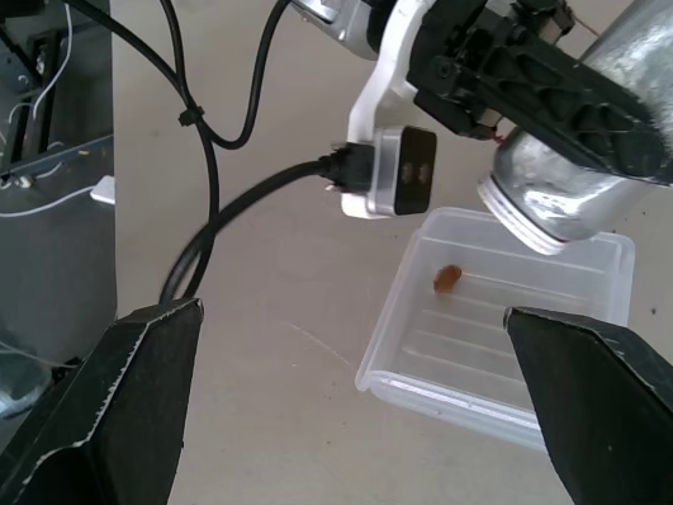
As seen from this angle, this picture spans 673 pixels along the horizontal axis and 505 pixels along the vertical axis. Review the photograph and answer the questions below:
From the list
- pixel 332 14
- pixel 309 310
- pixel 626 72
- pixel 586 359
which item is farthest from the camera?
pixel 309 310

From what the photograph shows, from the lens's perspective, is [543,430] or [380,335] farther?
[380,335]

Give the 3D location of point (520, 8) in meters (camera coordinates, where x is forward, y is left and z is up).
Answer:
(0.172, -0.062, 0.082)

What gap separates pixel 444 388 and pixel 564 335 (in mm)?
163

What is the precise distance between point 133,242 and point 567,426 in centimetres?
33.3

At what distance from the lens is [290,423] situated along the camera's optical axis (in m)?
0.261

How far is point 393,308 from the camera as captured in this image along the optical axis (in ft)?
0.890

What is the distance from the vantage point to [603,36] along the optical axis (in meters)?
0.166

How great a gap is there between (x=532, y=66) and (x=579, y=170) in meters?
0.040

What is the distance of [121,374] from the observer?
0.064 metres

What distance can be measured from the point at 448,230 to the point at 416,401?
10.2cm

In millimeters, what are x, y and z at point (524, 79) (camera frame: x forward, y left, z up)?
(162, -59, 55)

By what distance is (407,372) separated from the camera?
264 millimetres

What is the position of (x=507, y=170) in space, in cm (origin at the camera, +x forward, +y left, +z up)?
(19.3, -6.5, 3.1)

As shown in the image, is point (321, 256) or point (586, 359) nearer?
point (586, 359)

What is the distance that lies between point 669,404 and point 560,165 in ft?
0.419

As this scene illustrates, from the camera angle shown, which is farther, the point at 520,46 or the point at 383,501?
the point at 383,501

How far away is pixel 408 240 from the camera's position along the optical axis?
1.038 ft

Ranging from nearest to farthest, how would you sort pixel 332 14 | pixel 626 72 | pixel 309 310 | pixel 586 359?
pixel 586 359, pixel 626 72, pixel 332 14, pixel 309 310

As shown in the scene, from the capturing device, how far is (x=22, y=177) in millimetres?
1254

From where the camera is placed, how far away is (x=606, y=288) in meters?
0.259

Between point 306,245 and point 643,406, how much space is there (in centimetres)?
27.0

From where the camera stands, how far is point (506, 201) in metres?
0.196
